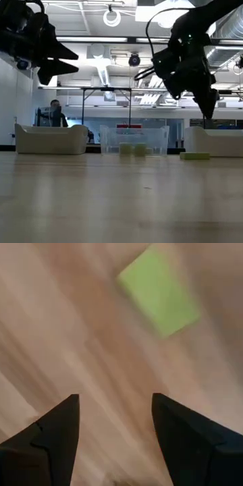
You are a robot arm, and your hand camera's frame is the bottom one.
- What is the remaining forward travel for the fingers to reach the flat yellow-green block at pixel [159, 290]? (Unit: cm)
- About 7.3 cm.
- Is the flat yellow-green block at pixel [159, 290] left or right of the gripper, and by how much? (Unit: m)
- Best guess: 0.035 m right.
